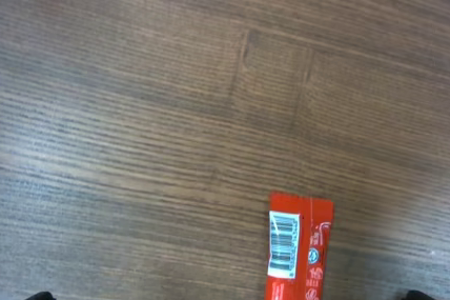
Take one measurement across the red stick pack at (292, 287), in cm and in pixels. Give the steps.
Physical span ≈ 2.9 cm
Endpoints: (266, 285), (321, 290)
Span in pixels = sqrt((321 - 266)^2 + (290 - 285)^2) = 55 px
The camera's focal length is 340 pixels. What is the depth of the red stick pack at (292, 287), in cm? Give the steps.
Distance = focal length * physical span / span in pixels = 340 * 2.9 / 55 = 17.9 cm
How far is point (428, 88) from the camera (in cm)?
19.5
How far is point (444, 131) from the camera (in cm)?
19.7
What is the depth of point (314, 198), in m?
0.182
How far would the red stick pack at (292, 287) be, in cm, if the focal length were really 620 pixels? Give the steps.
Distance = focal length * physical span / span in pixels = 620 * 2.9 / 55 = 32.7 cm
